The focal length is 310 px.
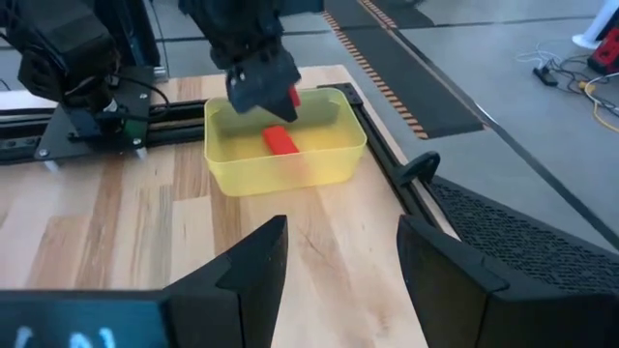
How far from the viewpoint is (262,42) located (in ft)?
0.879

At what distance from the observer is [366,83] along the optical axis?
2.343 metres

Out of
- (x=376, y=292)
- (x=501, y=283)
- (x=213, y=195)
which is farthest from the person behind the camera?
(x=213, y=195)

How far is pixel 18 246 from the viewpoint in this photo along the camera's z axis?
325 millimetres

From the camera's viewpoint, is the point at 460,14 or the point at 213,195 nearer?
the point at 213,195

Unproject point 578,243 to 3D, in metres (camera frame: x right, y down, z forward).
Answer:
(0.604, 0.153, 0.705)

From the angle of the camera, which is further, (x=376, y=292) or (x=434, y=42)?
(x=434, y=42)

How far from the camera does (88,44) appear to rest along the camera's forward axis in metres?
0.336

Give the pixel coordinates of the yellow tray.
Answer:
(285, 155)

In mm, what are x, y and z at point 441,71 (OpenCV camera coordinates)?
(1060, -862, 2568)

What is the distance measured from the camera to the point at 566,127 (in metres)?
2.130

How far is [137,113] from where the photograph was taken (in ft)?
1.438

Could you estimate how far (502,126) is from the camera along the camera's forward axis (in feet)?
6.812

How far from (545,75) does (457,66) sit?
0.698 m

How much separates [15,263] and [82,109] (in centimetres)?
18.0

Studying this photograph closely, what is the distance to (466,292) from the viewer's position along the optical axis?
0.215 ft

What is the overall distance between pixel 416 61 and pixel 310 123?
2511 mm

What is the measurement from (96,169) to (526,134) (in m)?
2.358
